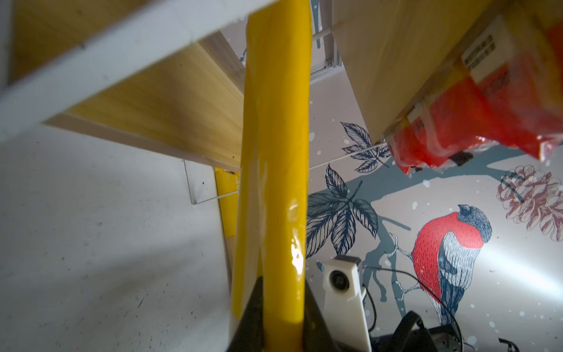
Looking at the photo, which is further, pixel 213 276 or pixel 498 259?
pixel 498 259

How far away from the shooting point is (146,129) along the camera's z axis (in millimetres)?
104

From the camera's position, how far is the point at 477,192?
0.608 m

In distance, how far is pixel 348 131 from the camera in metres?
0.741

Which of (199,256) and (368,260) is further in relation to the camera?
(368,260)

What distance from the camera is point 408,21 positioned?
0.134 metres

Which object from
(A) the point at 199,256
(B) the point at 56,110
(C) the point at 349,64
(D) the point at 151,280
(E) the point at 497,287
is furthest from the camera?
(E) the point at 497,287

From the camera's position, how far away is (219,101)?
207 millimetres

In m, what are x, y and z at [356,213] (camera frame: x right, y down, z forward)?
(0.270, 0.138, 0.701)

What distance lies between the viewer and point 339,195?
72.4 cm

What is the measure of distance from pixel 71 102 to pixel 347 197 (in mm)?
730

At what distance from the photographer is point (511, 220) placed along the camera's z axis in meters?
0.579

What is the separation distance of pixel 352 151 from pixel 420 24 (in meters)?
0.631

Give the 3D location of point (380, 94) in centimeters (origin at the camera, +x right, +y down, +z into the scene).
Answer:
(11.0, -8.0, 21.7)

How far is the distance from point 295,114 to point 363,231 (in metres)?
0.719

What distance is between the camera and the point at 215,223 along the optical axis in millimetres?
411

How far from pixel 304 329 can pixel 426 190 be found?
2.462 feet

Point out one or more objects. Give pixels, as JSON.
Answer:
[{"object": "yellow PASTATIME pack", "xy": [277, 122]}]
